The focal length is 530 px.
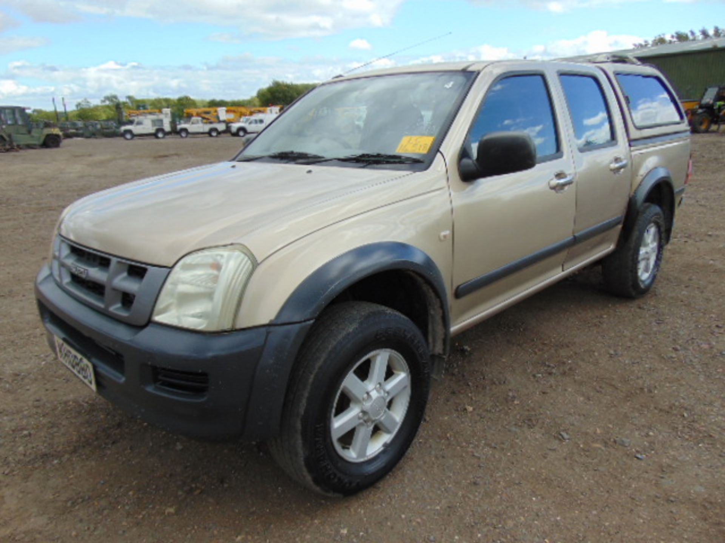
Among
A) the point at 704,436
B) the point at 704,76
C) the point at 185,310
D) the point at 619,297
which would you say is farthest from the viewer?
the point at 704,76

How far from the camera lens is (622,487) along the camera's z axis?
219cm

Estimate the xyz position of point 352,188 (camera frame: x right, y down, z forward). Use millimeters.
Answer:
(-42, -352, 2236)

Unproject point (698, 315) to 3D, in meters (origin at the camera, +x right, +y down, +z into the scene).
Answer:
(2.44, 0.32, 3.84)

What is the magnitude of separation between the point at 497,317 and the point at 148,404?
109 inches

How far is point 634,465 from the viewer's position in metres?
2.32

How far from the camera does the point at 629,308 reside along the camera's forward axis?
4047 millimetres

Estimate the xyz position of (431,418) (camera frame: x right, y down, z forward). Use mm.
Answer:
(357, 759, 2725)

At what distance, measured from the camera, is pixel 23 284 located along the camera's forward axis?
480 centimetres

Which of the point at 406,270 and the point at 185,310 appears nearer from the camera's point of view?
the point at 185,310

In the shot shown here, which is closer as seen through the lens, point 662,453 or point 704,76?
point 662,453

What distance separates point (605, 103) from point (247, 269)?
121 inches

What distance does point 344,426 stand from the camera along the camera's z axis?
2039 millimetres

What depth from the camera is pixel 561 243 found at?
3207 mm

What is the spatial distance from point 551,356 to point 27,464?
290cm

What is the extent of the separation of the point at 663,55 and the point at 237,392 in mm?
34652

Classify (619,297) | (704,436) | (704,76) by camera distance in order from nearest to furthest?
1. (704,436)
2. (619,297)
3. (704,76)

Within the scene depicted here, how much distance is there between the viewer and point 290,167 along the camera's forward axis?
8.98ft

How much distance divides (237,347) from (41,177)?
15.5 metres

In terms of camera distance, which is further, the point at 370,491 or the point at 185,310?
the point at 370,491

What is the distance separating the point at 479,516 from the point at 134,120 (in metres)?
46.5

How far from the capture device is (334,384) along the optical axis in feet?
6.24

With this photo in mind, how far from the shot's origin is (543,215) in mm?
2975
